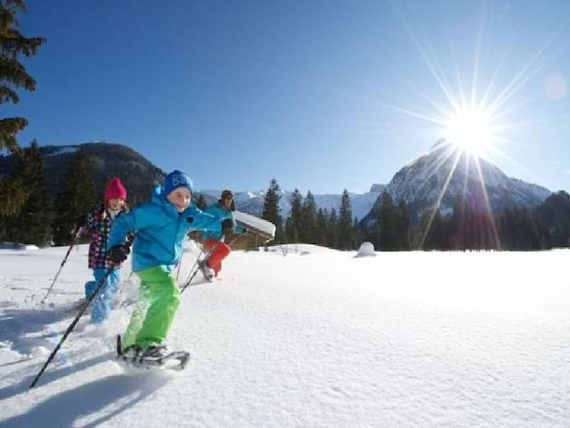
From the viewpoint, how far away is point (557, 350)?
2992 mm

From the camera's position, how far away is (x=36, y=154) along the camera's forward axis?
4556 cm

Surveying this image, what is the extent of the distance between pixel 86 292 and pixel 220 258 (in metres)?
3.18

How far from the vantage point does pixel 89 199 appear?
4897 cm

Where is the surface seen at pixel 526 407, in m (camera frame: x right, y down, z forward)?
(1.37, 1.10, 2.14)

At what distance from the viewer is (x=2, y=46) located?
12.1m

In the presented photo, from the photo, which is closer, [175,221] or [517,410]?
[517,410]

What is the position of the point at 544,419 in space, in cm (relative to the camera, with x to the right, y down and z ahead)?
(138, 109, 201)

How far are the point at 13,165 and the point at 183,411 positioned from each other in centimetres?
5522

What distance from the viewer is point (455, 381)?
253 cm

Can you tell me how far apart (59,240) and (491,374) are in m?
50.7

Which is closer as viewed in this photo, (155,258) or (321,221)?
(155,258)

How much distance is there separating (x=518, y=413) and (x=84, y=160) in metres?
56.6

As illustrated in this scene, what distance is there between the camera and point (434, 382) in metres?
2.52

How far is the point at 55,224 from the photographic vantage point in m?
46.3

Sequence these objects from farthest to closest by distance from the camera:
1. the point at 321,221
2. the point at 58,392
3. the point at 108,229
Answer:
1. the point at 321,221
2. the point at 108,229
3. the point at 58,392

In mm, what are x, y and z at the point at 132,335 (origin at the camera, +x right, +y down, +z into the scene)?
(-1329, 1058, 3283)

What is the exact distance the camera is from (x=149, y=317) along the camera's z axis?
3182 mm

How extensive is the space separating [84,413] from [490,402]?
7.91 feet

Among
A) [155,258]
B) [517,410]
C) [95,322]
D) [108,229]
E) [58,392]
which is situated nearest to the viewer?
[517,410]

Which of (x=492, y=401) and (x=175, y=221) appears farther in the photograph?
(x=175, y=221)

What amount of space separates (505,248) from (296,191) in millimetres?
42108

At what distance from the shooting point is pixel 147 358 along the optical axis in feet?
9.34
